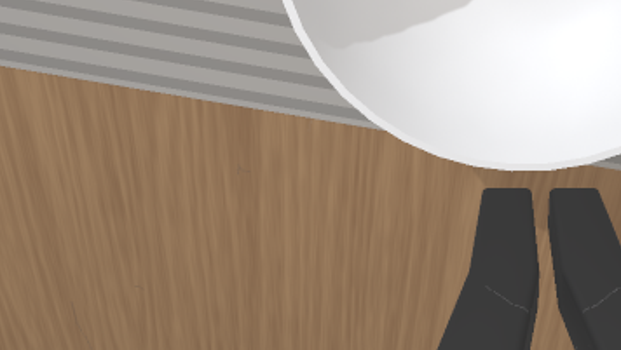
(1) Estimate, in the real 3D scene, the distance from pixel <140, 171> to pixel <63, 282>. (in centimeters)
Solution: 9.6
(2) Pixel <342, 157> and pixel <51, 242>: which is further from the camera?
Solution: pixel <51, 242>
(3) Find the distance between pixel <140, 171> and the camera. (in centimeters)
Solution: 35.5
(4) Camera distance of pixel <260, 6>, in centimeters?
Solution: 28.6
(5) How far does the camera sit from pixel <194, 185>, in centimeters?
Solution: 35.2
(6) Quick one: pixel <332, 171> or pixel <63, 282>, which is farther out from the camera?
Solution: pixel <63, 282>
